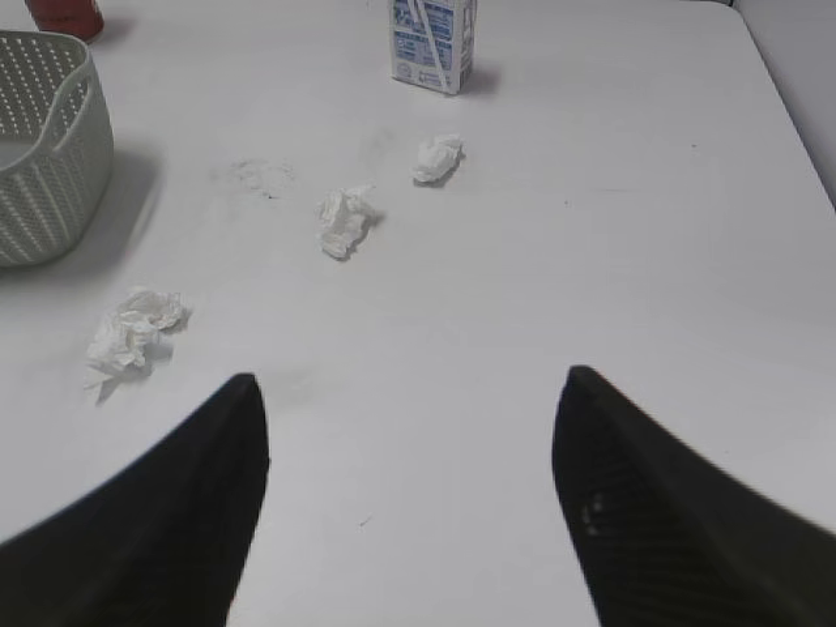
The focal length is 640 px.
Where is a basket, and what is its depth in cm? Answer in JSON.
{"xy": [45, 183], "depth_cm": 35.7}
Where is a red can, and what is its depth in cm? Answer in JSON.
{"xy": [76, 18], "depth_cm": 57.2}
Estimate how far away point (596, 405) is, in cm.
10.2
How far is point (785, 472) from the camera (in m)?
0.327
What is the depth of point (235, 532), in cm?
10.1
